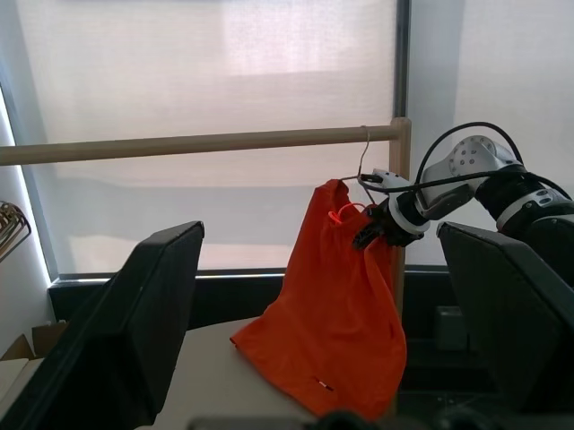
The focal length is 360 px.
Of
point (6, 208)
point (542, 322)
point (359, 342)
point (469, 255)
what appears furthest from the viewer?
point (6, 208)

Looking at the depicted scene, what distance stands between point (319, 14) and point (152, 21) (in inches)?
15.07

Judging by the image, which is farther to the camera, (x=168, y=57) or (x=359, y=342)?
(x=168, y=57)

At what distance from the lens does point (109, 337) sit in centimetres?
6.0

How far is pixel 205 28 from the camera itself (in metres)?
0.800

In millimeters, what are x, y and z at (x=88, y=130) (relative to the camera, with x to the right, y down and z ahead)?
(-482, -211, 850)

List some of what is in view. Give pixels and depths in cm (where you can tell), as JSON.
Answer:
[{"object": "wire hanger", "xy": [360, 162]}, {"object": "wooden rod", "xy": [198, 144], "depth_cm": 63.1}]

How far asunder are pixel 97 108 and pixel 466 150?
0.816 metres

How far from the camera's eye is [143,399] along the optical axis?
0.228 feet

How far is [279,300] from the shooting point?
0.583m

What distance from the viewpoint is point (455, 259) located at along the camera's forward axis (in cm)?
10.0

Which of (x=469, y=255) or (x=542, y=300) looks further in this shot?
(x=469, y=255)

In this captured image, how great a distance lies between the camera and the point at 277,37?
0.806 metres

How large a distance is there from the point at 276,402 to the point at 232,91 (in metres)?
0.662

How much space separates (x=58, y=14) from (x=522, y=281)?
40.96 inches

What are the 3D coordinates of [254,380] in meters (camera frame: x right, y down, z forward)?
(-0.048, 0.241, 0.517)

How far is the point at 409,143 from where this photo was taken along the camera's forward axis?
536 mm

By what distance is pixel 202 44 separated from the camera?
80.9cm
